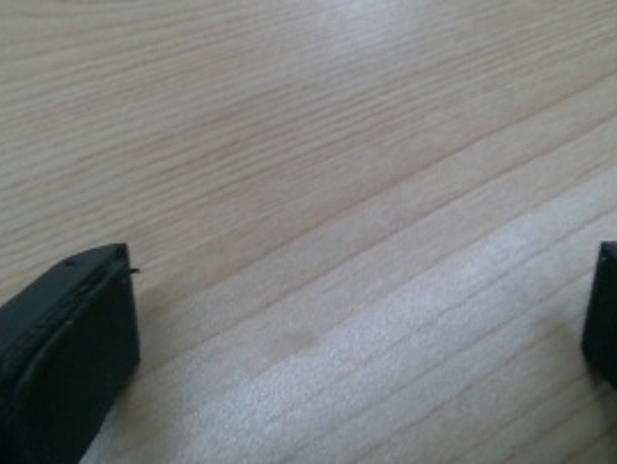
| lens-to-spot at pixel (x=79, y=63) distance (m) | 0.14 |
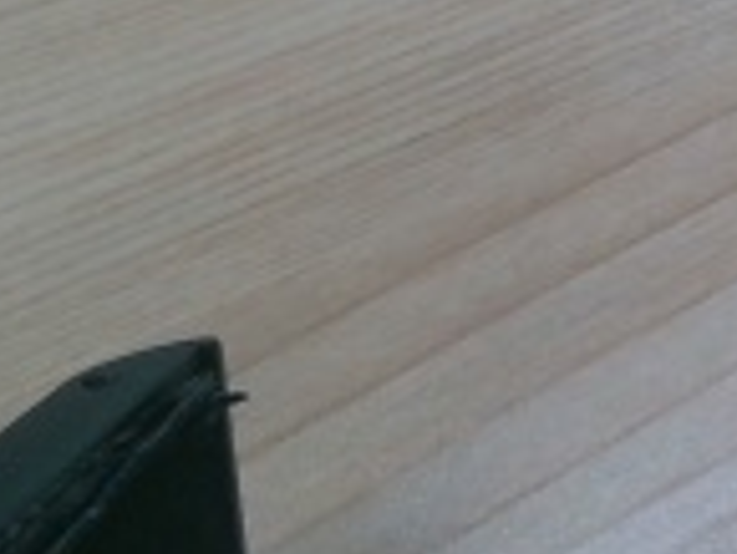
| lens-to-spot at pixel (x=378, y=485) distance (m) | 0.12 |
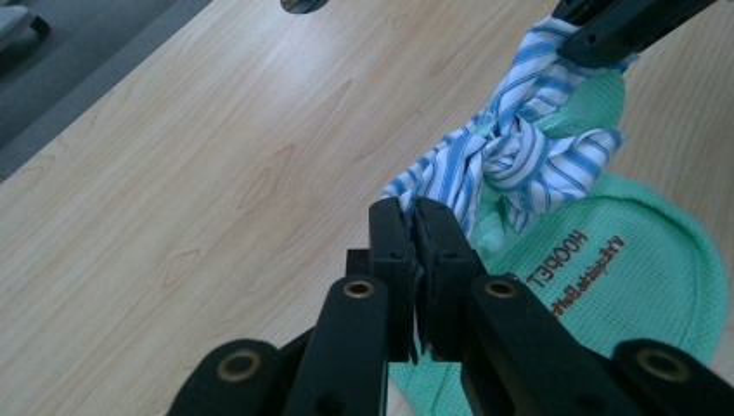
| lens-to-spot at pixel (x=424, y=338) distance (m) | 0.08 |
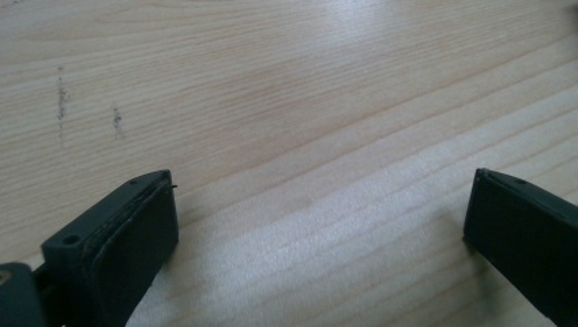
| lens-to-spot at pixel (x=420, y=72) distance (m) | 0.13 |
